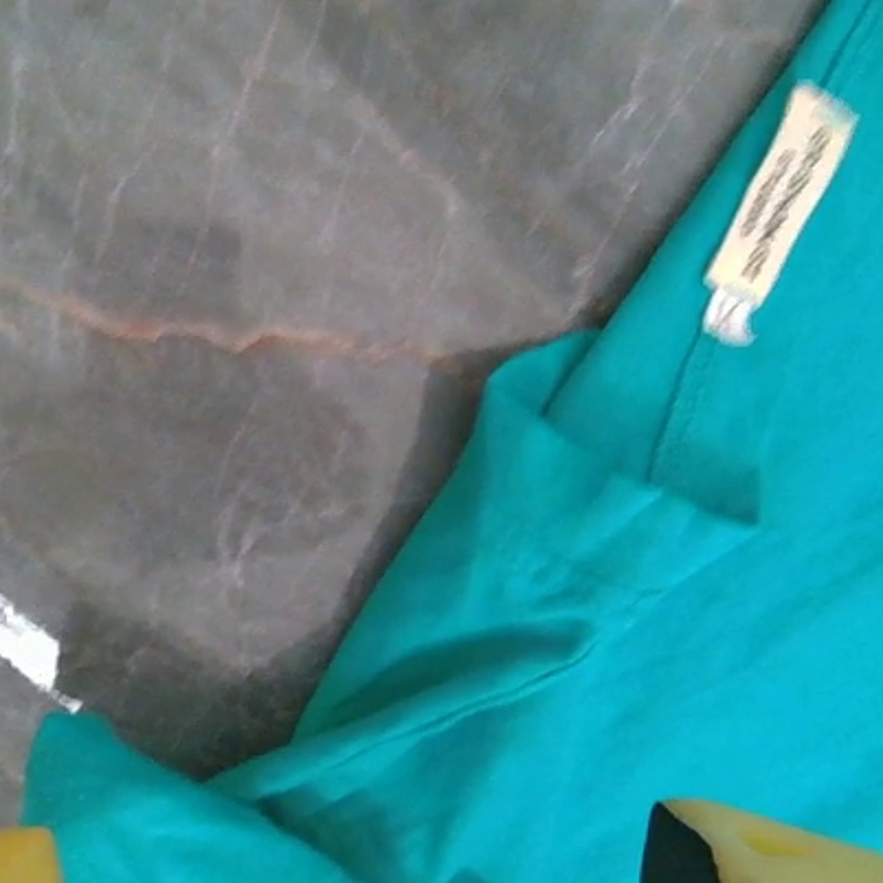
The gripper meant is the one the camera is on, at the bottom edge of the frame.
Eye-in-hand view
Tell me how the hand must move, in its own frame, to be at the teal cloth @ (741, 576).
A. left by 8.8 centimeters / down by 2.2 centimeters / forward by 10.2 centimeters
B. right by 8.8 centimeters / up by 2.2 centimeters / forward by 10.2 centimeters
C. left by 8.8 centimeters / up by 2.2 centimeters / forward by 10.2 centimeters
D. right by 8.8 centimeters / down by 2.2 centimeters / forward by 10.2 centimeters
D

